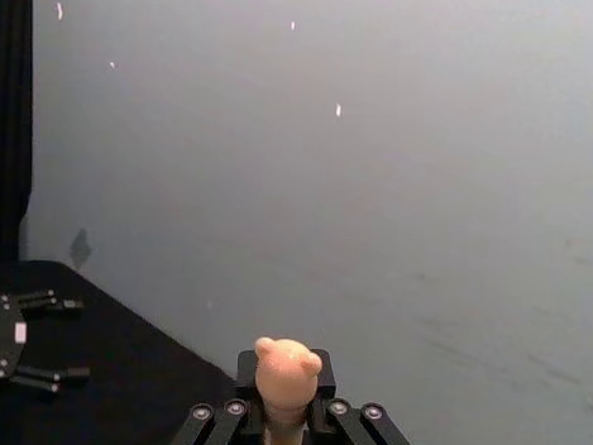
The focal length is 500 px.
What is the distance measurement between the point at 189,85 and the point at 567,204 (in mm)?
471

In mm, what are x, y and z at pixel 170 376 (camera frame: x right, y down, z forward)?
(-160, 194, 623)

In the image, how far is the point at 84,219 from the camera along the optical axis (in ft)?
2.779

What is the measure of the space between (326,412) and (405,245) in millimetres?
375

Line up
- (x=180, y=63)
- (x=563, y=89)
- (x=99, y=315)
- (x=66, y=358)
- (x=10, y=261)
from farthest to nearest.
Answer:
(x=10, y=261)
(x=99, y=315)
(x=180, y=63)
(x=66, y=358)
(x=563, y=89)

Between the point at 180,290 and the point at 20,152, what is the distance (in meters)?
0.481

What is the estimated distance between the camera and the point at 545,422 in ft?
1.431

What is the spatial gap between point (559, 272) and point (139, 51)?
0.612 m

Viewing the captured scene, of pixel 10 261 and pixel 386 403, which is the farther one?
pixel 10 261

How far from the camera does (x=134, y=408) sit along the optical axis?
547mm

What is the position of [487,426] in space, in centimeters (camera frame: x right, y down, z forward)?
(17.1, 18.4, 46.5)

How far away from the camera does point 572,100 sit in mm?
402

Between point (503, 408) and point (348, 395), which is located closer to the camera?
point (503, 408)

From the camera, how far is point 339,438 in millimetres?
132

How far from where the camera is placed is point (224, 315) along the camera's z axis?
65.8 centimetres

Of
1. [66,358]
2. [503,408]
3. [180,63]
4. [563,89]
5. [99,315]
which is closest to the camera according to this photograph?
[563,89]

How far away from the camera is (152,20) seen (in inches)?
27.26

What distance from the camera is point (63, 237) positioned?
89.4 cm

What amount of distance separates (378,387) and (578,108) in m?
0.320

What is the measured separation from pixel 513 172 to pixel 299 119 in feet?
0.764

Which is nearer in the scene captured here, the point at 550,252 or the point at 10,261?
the point at 550,252

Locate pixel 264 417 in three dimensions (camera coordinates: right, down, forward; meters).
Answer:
(-0.009, 0.056, 0.144)

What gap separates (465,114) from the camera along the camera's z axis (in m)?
0.451
